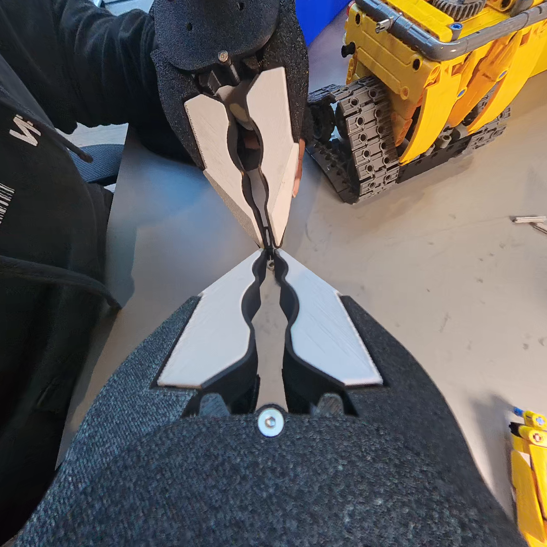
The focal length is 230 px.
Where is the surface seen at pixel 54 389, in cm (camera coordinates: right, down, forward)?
(-16.3, 8.6, 17.0)

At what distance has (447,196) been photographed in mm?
222

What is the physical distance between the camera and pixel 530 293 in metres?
0.18

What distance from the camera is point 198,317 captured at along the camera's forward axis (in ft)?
0.28

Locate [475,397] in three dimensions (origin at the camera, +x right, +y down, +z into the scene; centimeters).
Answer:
(14.2, 8.7, 16.1)

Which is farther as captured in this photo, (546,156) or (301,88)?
(546,156)

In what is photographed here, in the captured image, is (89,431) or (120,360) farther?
(120,360)

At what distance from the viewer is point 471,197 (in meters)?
0.22

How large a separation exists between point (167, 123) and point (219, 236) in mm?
173

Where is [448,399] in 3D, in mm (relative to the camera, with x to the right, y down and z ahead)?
(124, 89, 162)

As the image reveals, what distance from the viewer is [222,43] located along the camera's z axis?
0.419 ft

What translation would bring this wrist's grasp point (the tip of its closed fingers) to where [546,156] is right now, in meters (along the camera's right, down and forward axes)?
(0.269, -0.101, 0.073)

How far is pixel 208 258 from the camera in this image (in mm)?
224

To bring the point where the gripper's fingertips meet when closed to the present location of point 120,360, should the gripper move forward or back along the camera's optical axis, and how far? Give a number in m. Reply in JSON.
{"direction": "forward", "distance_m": 0.043}

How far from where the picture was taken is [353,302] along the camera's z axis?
0.09 metres

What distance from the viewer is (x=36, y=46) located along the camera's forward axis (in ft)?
0.78

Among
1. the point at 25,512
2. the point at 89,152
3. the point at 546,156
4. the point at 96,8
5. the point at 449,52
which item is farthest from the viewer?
the point at 89,152

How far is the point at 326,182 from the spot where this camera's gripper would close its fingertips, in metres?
0.13

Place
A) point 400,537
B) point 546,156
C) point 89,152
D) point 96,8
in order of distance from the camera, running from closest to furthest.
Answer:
point 400,537, point 546,156, point 96,8, point 89,152

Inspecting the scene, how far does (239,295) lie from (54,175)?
22.0cm

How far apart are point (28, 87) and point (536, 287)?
1.704ft

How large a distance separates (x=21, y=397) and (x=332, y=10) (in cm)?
56.1

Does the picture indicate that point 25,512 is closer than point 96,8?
Yes

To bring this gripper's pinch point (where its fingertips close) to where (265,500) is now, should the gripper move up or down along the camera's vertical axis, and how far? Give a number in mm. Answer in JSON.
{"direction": "down", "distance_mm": 55}

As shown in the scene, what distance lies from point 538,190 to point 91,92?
1.586 ft

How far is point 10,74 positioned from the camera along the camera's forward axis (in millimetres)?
197

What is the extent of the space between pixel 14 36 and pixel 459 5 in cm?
37.7
